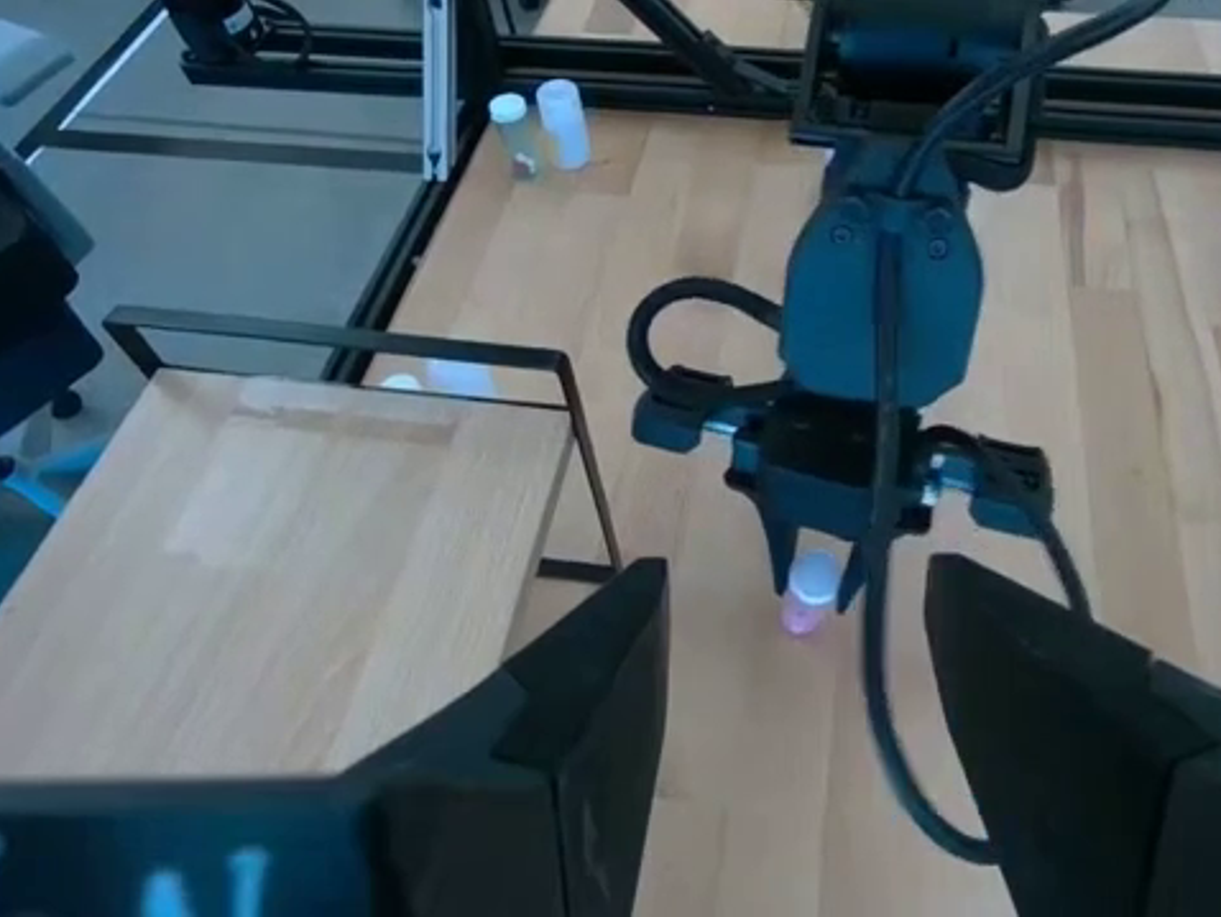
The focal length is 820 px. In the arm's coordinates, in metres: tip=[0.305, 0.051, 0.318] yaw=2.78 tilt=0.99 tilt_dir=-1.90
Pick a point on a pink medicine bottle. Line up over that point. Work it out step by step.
Pink medicine bottle: at (808, 604)
Where the gripper would land: (781, 912)
Gap right in the picture ~ 0.017 m
Gap up in the picture ~ 0.128 m
Picture right, in the arm's axes = (cos(yaw), sin(yaw)) = (cos(2.78), sin(2.78)) = (-0.935, 0.354)
Picture up, in the arm's axes = (-sin(yaw), cos(yaw)) = (-0.354, -0.935)
Move = gap right * picture right + gap up * picture up = 0.017 * (-0.935, 0.354) + 0.128 * (-0.354, -0.935) = (-0.061, -0.114) m
Target = tip + move = (0.305, 0.051) + (-0.061, -0.114) = (0.244, -0.063) m
Length of the move = sqrt((-0.061)**2 + (-0.114)**2) = 0.129 m
Lined up to begin with (within 0.02 m)? 0.129 >= 0.02, so no
